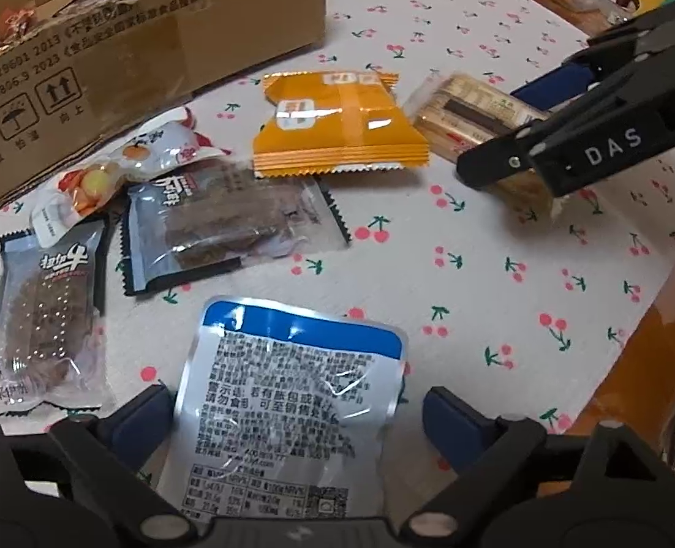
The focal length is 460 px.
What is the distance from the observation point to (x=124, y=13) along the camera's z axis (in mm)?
162

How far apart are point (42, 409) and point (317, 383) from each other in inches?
4.08

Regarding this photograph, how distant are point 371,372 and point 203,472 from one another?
65 millimetres

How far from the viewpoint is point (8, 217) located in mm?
182

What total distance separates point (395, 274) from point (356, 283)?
0.016 m

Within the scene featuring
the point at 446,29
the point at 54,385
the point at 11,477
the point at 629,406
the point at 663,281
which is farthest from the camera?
the point at 446,29

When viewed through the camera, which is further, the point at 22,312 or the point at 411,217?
the point at 411,217

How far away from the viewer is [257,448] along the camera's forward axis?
13.7cm

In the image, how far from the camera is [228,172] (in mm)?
183

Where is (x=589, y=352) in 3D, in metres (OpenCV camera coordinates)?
(0.106, 0.032, 0.168)

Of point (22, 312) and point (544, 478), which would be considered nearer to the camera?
point (544, 478)

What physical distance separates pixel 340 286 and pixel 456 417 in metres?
0.074

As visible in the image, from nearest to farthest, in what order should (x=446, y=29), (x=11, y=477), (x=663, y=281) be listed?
(x=11, y=477) < (x=663, y=281) < (x=446, y=29)

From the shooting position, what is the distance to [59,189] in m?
0.180

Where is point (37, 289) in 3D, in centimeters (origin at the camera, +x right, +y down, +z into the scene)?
(-11.5, 0.6, 14.8)

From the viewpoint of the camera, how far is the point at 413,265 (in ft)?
0.604

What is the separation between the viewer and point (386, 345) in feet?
0.508

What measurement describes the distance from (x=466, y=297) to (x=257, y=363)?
86mm

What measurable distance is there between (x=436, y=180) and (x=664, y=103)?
11.7cm

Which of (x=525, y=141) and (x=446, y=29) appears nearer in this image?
(x=525, y=141)

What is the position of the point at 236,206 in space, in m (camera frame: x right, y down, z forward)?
(-0.039, -0.027, 0.174)

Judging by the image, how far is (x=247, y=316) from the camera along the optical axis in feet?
0.515

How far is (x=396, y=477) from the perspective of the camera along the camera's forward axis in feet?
0.457
